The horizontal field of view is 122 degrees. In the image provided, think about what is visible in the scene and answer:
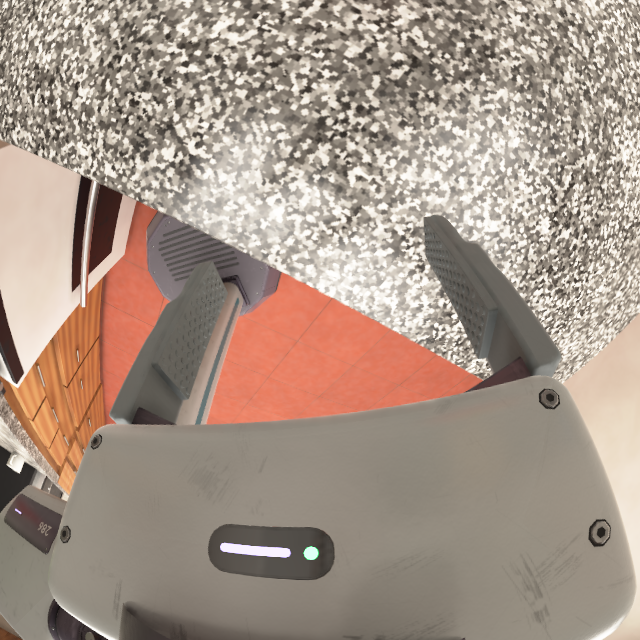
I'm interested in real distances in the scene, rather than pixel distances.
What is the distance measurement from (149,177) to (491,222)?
0.273 meters

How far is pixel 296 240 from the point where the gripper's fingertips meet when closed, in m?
0.090

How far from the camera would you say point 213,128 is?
0.550ft

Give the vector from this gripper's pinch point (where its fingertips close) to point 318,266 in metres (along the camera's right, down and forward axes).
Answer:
(0.000, -0.012, 0.098)

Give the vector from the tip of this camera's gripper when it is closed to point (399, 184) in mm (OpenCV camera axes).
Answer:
(58, -66, 52)

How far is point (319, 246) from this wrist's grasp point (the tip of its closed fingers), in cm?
9.0

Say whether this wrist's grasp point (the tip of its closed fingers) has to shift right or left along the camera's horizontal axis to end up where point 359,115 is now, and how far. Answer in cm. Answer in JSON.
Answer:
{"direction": "right", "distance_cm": 2.7}

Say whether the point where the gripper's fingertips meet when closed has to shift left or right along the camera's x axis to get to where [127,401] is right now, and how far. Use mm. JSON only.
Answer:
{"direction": "left", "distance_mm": 60}

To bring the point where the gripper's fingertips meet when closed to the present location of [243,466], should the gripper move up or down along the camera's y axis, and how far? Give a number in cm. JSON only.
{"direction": "down", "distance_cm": 5.5}

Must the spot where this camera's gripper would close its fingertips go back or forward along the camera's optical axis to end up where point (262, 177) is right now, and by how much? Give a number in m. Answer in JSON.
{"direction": "forward", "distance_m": 0.050}

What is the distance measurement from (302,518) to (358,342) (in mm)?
1533

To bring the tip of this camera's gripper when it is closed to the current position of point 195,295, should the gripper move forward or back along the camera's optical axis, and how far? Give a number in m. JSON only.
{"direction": "back", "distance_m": 0.019}

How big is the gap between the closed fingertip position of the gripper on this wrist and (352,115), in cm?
10.7

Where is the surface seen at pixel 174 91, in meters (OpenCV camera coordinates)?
(-0.100, -0.157, 0.146)

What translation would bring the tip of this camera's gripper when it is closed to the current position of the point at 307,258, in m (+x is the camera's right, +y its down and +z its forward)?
(-0.009, -0.018, 0.093)

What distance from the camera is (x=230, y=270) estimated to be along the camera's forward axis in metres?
0.988

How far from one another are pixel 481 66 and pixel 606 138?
142mm

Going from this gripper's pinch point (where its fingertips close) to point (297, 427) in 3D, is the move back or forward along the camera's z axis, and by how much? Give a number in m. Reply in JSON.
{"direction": "back", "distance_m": 0.094}

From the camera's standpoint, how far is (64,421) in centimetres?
127.1

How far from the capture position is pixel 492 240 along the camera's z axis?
0.219m
